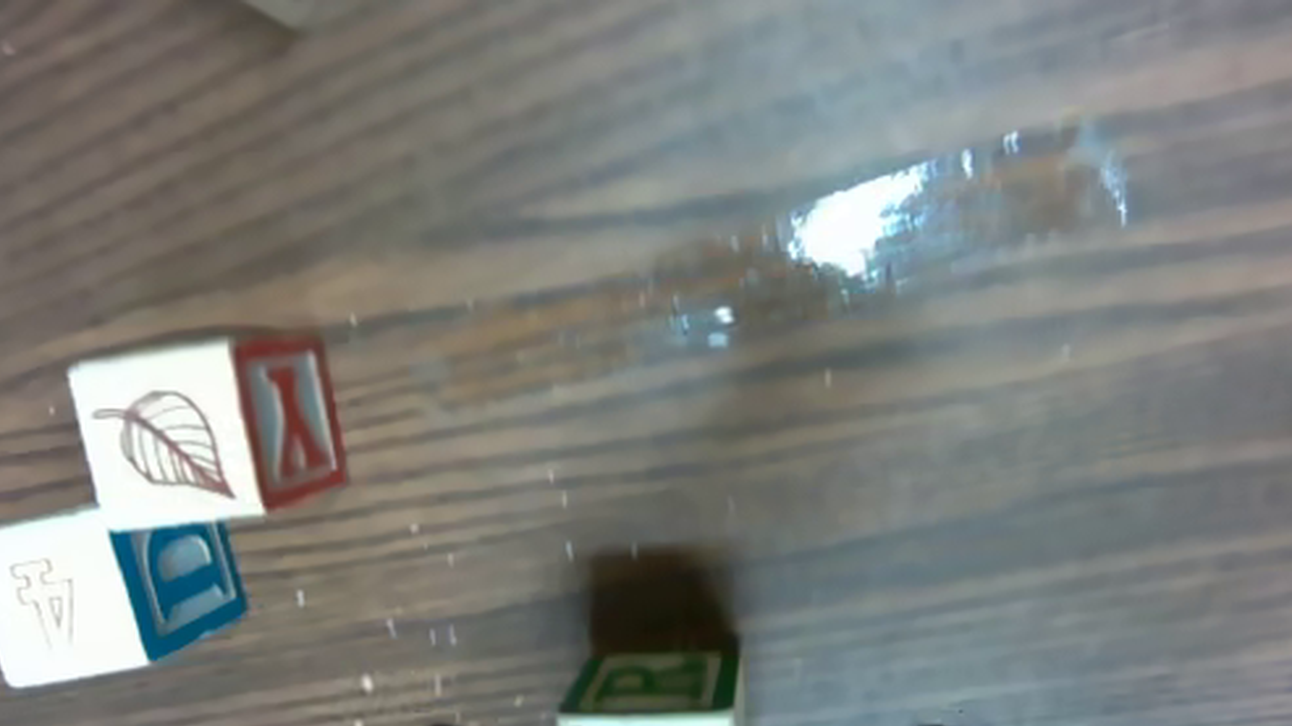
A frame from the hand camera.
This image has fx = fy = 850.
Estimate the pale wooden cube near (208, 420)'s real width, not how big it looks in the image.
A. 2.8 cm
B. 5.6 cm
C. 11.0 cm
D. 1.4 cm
A
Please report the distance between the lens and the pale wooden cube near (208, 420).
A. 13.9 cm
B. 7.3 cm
A
